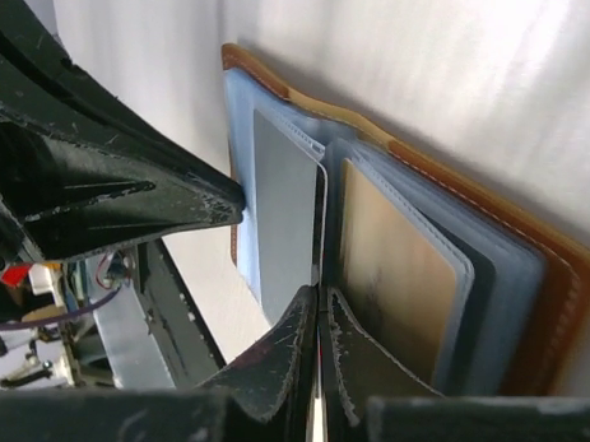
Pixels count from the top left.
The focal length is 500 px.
Distance, please: fingertips to the gold card located at x=399, y=283.
The gold card located at x=399, y=283 sits 0.040 m from the gripper's fingertips.
